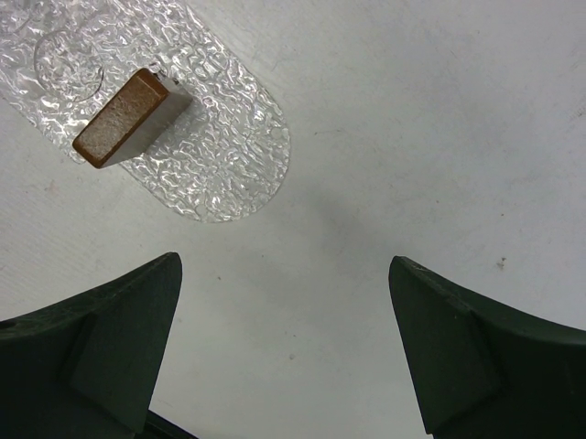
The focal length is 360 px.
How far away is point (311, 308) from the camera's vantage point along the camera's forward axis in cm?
31.9

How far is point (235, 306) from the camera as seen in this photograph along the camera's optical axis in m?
0.313

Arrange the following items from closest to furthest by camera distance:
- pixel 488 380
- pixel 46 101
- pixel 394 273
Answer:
pixel 488 380 < pixel 394 273 < pixel 46 101

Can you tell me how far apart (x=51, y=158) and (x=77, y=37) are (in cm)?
8.9

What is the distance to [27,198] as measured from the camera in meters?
0.273

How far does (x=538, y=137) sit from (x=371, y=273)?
0.585ft

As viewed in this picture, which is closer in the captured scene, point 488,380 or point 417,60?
point 488,380

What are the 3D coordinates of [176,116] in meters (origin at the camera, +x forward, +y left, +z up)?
(0.260, 0.083, 0.074)

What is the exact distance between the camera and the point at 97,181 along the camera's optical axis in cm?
27.5

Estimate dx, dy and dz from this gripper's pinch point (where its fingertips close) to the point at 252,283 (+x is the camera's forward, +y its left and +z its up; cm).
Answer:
(15.9, 3.0, -3.7)

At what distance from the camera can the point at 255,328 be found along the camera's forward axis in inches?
12.60

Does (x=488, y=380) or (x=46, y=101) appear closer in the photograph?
(x=488, y=380)

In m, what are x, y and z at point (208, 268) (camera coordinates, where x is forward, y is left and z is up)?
(0.301, 0.069, -0.042)

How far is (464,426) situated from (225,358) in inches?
10.63

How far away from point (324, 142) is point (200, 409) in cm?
27.1

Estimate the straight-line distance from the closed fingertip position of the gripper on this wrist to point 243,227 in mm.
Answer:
150

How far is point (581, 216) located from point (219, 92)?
12.98 inches

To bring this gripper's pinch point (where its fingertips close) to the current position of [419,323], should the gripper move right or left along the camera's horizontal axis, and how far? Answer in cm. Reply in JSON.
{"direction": "right", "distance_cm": 4.4}

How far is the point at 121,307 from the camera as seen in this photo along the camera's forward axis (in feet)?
0.315

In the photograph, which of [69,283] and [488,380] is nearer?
[488,380]

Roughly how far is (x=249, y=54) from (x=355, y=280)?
0.202m

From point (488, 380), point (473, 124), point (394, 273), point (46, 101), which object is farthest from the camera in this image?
point (473, 124)

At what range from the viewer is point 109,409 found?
90mm

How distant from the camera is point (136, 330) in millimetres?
106

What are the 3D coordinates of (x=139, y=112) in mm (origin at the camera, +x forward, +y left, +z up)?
(187, 79, 55)

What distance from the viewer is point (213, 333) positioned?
0.318 m

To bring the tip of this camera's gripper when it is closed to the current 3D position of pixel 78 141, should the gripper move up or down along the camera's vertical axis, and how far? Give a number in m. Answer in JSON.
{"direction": "up", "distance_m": 0.059}
